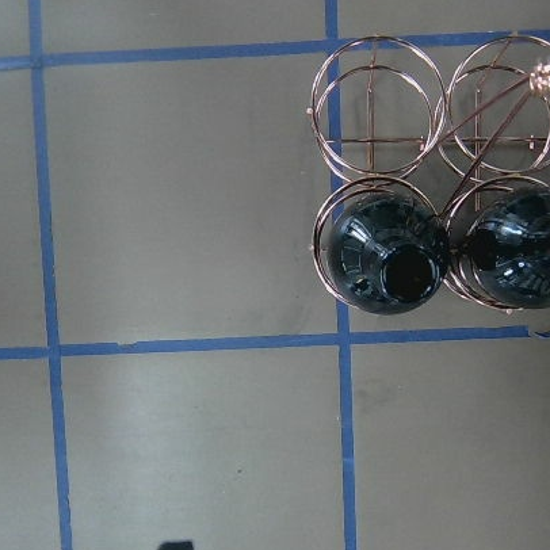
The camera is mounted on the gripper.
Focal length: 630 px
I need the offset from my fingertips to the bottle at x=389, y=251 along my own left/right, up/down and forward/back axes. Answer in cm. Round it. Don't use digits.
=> one centimetre to the right, seven centimetres up, twelve centimetres forward
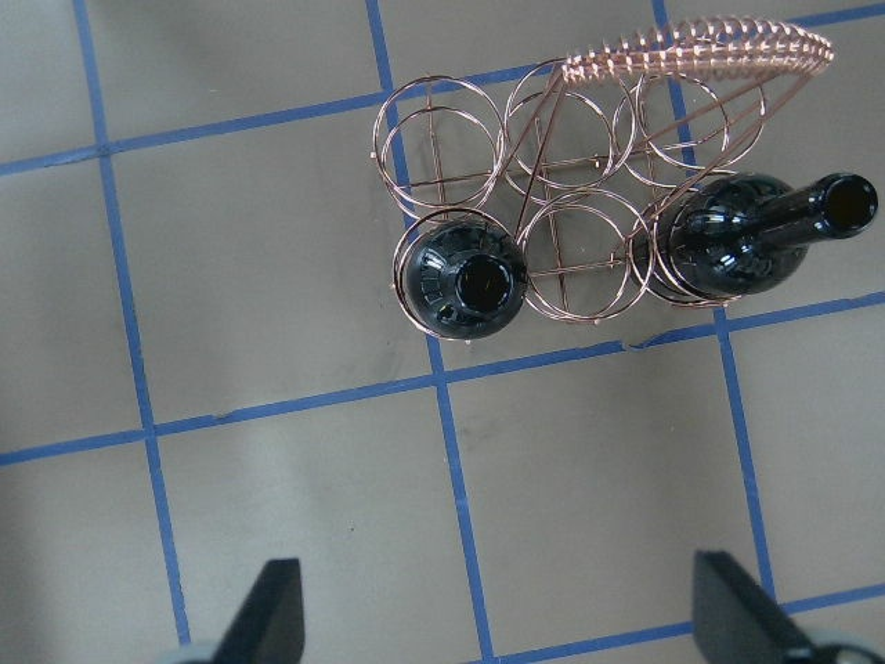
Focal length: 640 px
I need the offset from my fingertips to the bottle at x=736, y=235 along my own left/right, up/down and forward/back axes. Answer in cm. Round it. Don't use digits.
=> fifteen centimetres to the right, nine centimetres up, twenty-one centimetres forward
